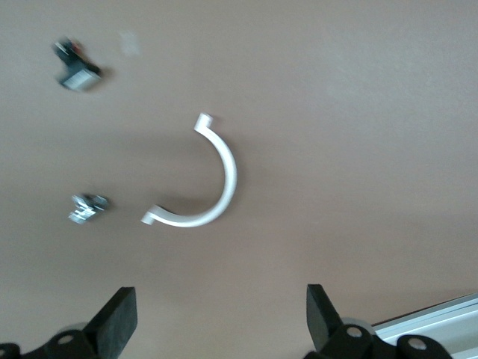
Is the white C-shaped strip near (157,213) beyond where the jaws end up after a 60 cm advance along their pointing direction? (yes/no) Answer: No.
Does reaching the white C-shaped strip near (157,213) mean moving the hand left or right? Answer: Left.
